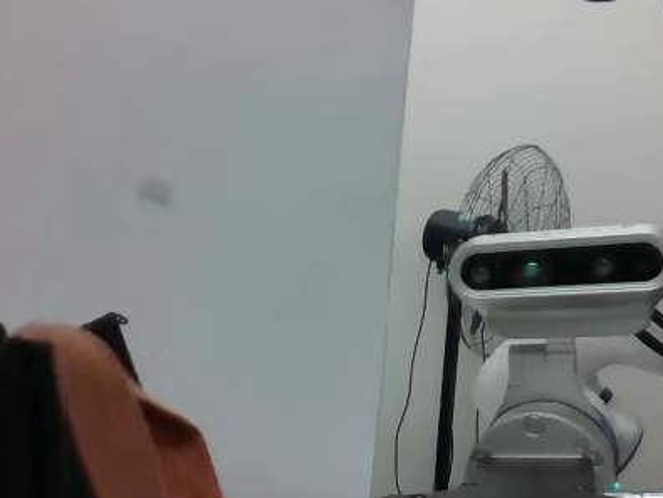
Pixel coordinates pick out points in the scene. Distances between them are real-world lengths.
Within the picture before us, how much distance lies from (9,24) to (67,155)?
0.429 feet

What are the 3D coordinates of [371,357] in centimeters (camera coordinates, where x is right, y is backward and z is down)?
(3.4, -85.1, 9.1)

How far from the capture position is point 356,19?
86.2cm

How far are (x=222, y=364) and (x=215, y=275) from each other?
7.7 centimetres

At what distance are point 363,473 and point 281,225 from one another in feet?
0.718

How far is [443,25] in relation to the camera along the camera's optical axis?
2.764 metres

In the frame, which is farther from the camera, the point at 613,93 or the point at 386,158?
the point at 613,93

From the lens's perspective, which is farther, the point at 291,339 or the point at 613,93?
the point at 613,93

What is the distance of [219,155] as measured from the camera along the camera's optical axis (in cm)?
87.6

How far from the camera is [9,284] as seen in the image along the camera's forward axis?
2.950 feet

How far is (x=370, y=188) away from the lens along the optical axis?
2.810 feet

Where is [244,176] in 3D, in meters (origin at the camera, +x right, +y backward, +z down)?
(-0.075, -0.872, -0.062)

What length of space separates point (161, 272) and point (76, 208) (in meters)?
0.097

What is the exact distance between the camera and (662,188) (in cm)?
271.0

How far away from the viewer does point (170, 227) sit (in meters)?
0.880

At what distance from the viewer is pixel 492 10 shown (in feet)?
8.984

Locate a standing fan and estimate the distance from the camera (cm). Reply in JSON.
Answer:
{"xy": [507, 208], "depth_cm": 275.0}
